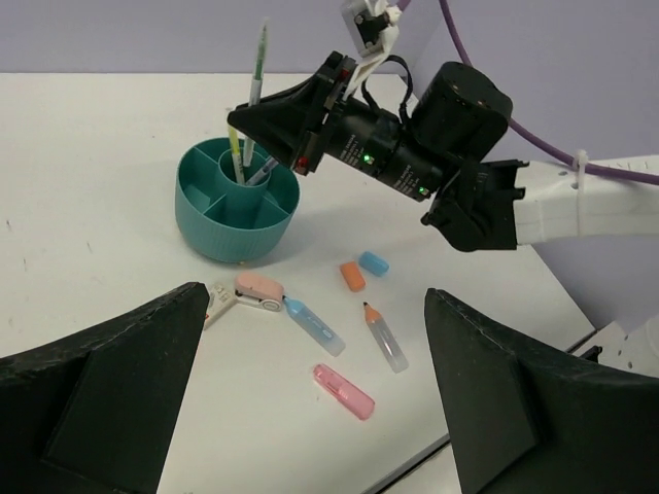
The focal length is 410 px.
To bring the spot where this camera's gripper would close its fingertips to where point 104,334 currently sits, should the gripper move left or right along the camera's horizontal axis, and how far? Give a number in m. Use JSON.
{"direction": "left", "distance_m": 0.047}

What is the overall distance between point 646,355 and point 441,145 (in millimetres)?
313

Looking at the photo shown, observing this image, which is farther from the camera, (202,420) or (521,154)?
(521,154)

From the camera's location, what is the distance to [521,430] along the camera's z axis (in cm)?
7.4

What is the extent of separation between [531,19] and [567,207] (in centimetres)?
59.6

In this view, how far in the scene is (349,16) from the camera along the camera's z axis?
0.302 m

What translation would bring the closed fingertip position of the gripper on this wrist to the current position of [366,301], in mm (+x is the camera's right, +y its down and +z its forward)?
(58, 55, 425)

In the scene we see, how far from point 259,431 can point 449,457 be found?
234 mm

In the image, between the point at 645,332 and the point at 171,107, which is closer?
the point at 645,332

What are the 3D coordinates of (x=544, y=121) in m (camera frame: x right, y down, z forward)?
(0.407, -0.244, 0.760)

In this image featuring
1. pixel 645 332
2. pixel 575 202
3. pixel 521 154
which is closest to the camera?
pixel 575 202

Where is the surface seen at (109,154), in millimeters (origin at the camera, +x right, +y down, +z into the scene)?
(-304, -133, 555)

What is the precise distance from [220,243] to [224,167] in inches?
3.55

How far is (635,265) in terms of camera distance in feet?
2.272

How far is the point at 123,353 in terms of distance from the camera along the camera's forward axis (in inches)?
3.62

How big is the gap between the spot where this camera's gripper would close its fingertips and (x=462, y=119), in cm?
22.4

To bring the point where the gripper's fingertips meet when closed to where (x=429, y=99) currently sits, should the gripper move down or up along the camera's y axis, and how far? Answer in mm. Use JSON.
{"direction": "up", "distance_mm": 135}

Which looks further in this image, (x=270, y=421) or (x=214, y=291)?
(x=214, y=291)

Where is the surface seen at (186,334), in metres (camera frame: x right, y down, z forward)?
(-0.047, 0.028, 0.132)

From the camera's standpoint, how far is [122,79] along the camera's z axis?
25.12 inches

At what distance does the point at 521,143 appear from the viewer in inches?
31.64

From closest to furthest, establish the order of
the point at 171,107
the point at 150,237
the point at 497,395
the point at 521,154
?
the point at 497,395, the point at 150,237, the point at 171,107, the point at 521,154

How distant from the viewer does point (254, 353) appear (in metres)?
0.479

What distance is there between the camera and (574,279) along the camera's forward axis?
784 millimetres

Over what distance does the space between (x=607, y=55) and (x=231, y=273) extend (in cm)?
69.1

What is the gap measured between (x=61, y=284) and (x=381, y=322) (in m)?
0.389

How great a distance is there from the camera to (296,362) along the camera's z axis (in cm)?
49.0
